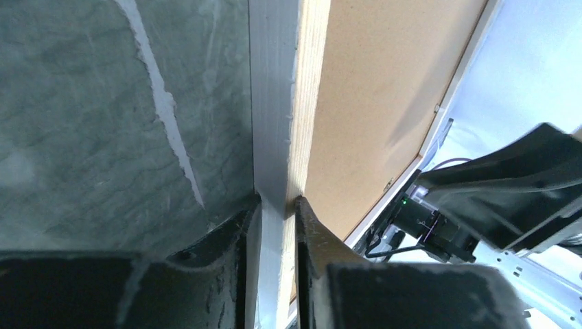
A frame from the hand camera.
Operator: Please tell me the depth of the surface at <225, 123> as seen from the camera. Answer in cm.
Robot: 10.9
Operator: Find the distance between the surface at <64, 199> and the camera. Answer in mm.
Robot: 76
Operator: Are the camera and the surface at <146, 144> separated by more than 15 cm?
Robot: no
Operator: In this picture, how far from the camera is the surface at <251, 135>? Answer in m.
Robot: 0.124
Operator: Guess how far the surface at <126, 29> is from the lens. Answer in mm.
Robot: 68
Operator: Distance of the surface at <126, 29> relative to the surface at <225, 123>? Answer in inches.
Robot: 1.8
